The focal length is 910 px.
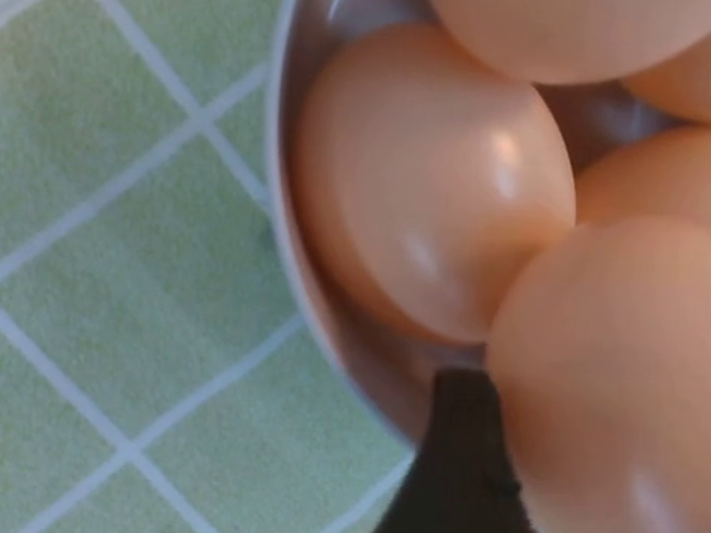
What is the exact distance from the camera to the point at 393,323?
13.9cm

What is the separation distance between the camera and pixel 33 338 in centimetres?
16.6

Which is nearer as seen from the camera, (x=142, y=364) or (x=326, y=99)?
(x=326, y=99)

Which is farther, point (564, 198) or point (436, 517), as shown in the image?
point (564, 198)

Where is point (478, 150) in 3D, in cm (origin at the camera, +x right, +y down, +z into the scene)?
(1.7, -1.6, 12.7)

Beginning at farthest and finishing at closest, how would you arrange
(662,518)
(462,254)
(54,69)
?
(54,69), (462,254), (662,518)

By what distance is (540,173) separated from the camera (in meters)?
0.131

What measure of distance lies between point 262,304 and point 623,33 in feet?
0.293

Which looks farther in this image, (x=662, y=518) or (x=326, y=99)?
(x=326, y=99)

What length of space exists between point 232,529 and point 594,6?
0.409ft

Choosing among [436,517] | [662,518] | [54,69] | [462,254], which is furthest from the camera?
[54,69]

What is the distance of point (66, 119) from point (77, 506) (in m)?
0.072

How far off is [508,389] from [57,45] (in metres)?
0.098

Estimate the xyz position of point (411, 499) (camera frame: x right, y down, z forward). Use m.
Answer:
(0.005, 0.021, 0.082)

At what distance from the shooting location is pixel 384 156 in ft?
0.417

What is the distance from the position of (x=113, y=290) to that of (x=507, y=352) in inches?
3.29

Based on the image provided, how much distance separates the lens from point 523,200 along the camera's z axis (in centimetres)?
12.9

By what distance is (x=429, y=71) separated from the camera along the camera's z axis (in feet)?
0.420

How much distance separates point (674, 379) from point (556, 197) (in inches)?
1.57

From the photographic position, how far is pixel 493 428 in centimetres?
9.7

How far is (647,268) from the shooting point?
0.106 m

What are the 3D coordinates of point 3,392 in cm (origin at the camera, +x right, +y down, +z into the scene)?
(-6.3, 2.3, 16.7)

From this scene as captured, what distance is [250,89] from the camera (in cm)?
16.5
